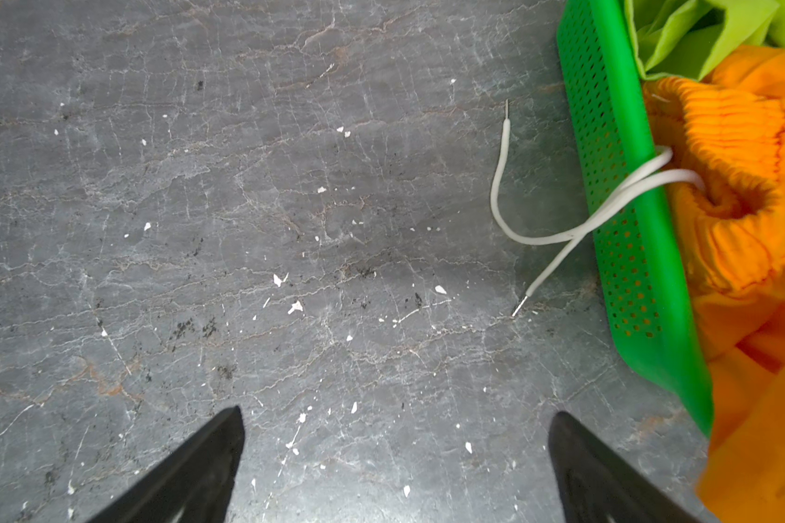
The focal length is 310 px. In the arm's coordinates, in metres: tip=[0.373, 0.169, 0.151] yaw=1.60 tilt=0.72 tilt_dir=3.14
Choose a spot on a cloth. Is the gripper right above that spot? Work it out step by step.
Cloth: at (757, 127)
Where the gripper would land: (389, 369)
Gap right in the image: about 0.164 m
Gap up in the image: about 0.107 m
Image right, in the arm's axes = (cos(yaw), sin(yaw)) = (cos(1.60), sin(1.60)) = (-0.029, 1.000)
Image up, in the arm's axes = (-sin(yaw), cos(yaw)) = (-1.000, -0.029)
Move = gap right * image right + gap up * image up = 0.164 * (-0.029, 1.000) + 0.107 * (-1.000, -0.029) = (-0.112, 0.161) m
Target = tip + move = (0.373, 0.169) + (-0.112, 0.161) = (0.261, 0.330) m
Length of the move = sqrt((-0.112)^2 + 0.161^2) = 0.196 m
Lined up (within 0.02 m)? 0.196 >= 0.02, so no
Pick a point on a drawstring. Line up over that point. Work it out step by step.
Drawstring: at (645, 178)
Where the gripper would land: (389, 369)
Gap right in the image: about 0.127 m
Gap up in the image: about 0.093 m
Image right, in the arm's axes = (cos(yaw), sin(yaw)) = (cos(1.60), sin(1.60)) = (-0.029, 1.000)
Image up, in the arm's axes = (-sin(yaw), cos(yaw)) = (-1.000, -0.029)
Move = gap right * image right + gap up * image up = 0.127 * (-0.029, 1.000) + 0.093 * (-1.000, -0.029) = (-0.097, 0.124) m
Target = tip + move = (0.373, 0.169) + (-0.097, 0.124) = (0.276, 0.293) m
Length of the move = sqrt((-0.097)^2 + 0.124^2) = 0.157 m
Lined up already (within 0.02 m)? 0.157 >= 0.02, so no
